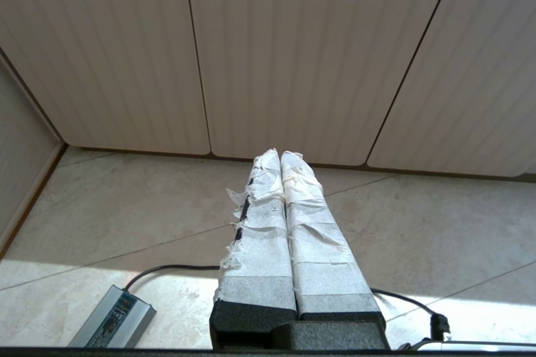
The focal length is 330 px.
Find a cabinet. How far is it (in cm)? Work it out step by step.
Location: (292, 74)
Edge pixels: (202, 82), (399, 82)
Size in pixels = 399 − 202 = 197 px
Real size ≈ 41.3 cm
Distance = focal length × real size / size in pixels = 330 × 41.3 / 197 = 69.2 cm
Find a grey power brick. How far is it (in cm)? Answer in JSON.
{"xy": [113, 319], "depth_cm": 64.8}
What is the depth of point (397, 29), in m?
0.576
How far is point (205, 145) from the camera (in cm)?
88.1
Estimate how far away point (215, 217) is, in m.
0.851
